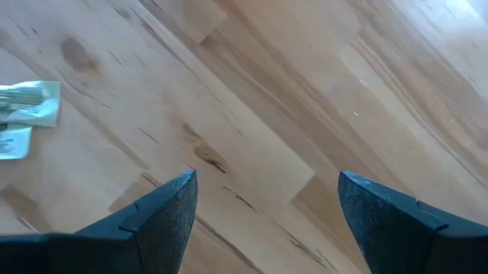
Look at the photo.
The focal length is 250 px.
With respect to the fingers, the pale green packet at pixel (29, 98) is located on the left.
From the wrist cam's viewpoint, getting the tool on the pale green packet at pixel (29, 98) means going up.
The gripper's remaining advance to be level with the pale green packet at pixel (29, 98) is 8.5 cm.
